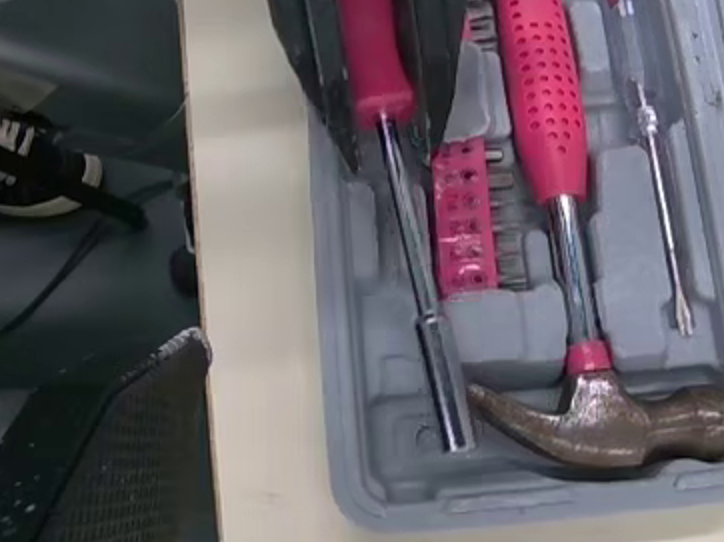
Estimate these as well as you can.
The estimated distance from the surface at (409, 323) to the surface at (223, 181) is eight centimetres.
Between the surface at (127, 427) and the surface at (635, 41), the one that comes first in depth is the surface at (127, 427).
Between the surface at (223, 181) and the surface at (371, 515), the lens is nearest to the surface at (371, 515).
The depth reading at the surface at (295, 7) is eighteen centimetres.
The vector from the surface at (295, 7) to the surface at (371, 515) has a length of twelve centimetres.
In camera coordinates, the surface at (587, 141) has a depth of twenty-four centimetres.
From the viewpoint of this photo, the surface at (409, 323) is twenty-two centimetres away.
